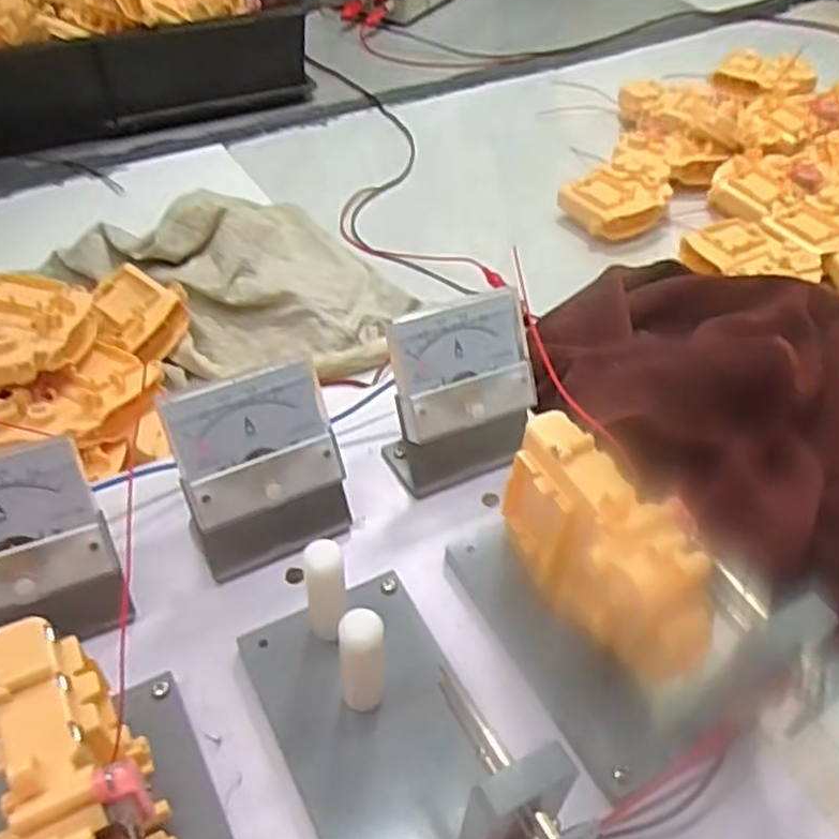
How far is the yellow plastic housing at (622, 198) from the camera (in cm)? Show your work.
Opposite edges: (557, 202), (670, 202)
True size ≈ 9.4 cm
Size in pixels = 670 − 557 = 113 px
Focal length ≈ 760 px
Distance from the camera = focal length × true size ÷ size in pixels = 760 × 9.4 ÷ 113 = 63.2 cm
